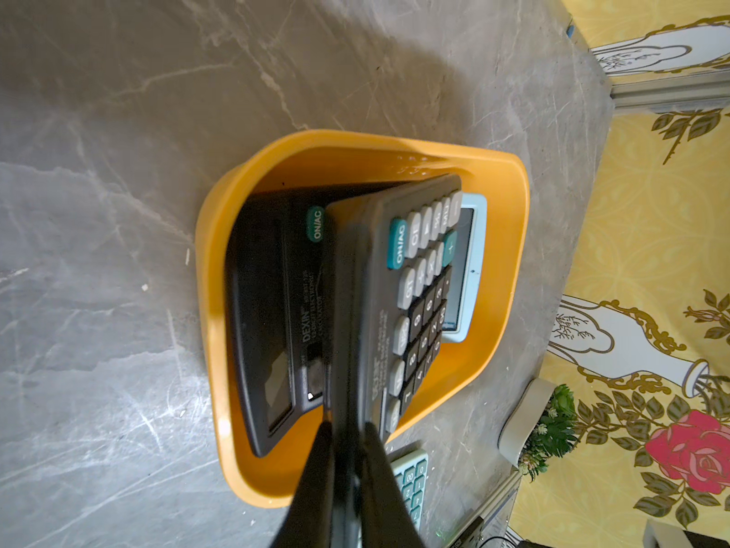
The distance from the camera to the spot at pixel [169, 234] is 14 centimetres.
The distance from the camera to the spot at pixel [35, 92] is 10 centimetres.
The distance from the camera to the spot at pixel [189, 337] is 16 centimetres.
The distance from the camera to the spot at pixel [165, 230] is 14 centimetres.
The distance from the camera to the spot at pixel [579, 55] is 41 centimetres.
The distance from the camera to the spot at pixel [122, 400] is 14 centimetres.
